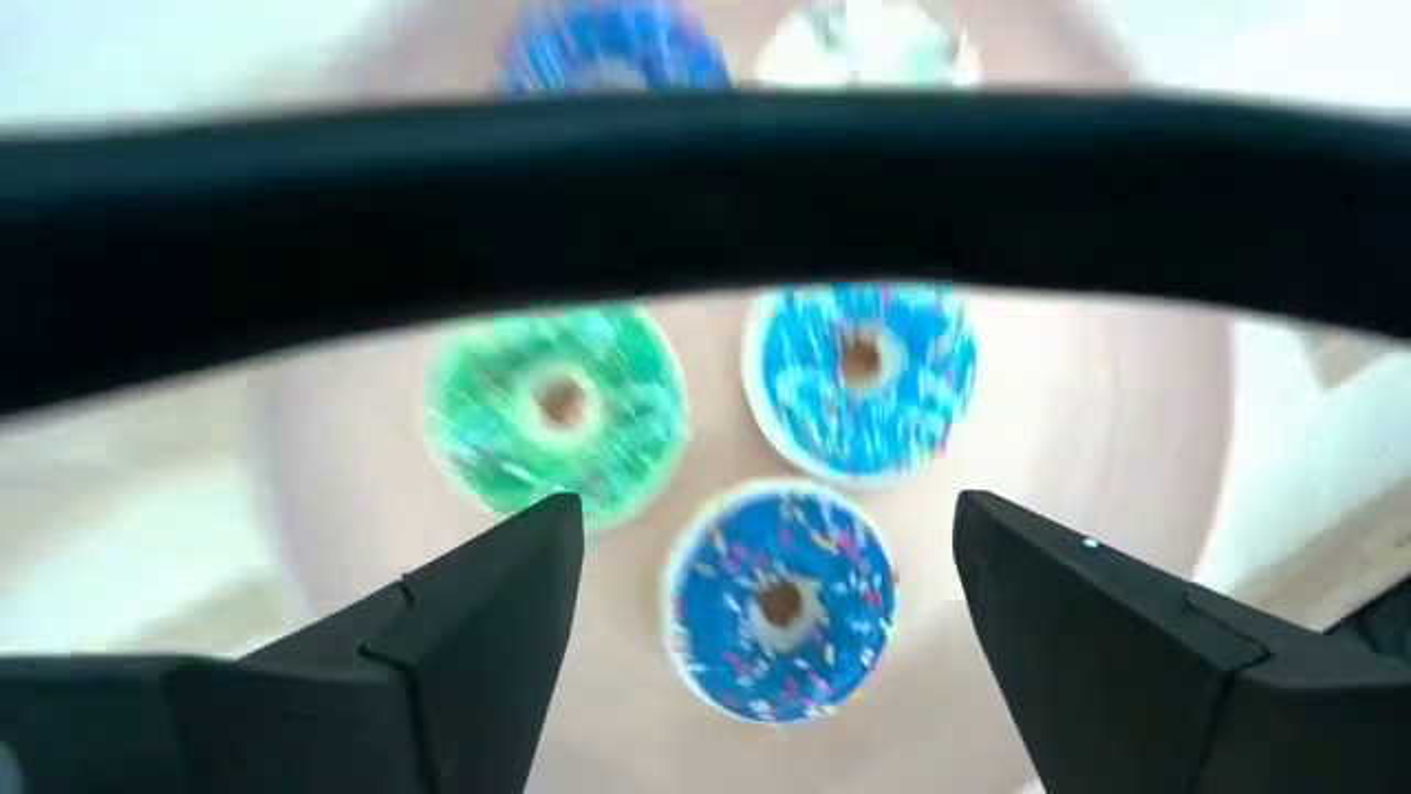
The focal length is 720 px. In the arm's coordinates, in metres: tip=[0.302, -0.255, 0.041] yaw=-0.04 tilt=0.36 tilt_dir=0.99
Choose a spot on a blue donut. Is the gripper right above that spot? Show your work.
Blue donut: pixel (777, 601)
Spot straight below the gripper: (710, 478)
Offset right in the picture ≈ 0.014 m
Offset up in the picture ≈ -0.027 m
Picture right, in the arm's axes = (cos(yaw), sin(yaw)) = (cos(-0.04), sin(-0.04)) = (0.999, -0.040)
Picture up, in the arm's axes = (-sin(yaw), cos(yaw)) = (0.040, 0.999)
Move = offset right × picture right + offset up × picture up = 0.014 × (0.999, -0.040) + (-0.027) × (0.040, 0.999) = (0.013, -0.028) m
New position = tip + move = (0.302, -0.255) + (0.013, -0.028) = (0.315, -0.283) m
Length of the move = √(0.013² + (-0.028)²) = 0.031 m
Lined up (within 0.02 m)? 0.031 ≥ 0.02, so no
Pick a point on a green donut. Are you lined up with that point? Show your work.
Green donut: pixel (556, 409)
Spot straight below the gripper: (710, 478)
Offset right in the picture ≈ -0.035 m
Offset up in the picture ≈ 0.017 m
Picture right, in the arm's axes = (cos(yaw), sin(yaw)) = (cos(-0.04), sin(-0.04)) = (0.999, -0.040)
Picture up, in the arm's axes = (-sin(yaw), cos(yaw)) = (0.040, 0.999)
Move = offset right × picture right + offset up × picture up = -0.035 × (0.999, -0.040) + 0.017 × (0.040, 0.999) = (-0.034, 0.018) m
New position = tip + move = (0.302, -0.255) + (-0.034, 0.018) = (0.268, -0.237) m
Length of the move = √((-0.034)² + 0.018²) = 0.038 m
Lined up (within 0.02 m)? 0.038 ≥ 0.02, so no
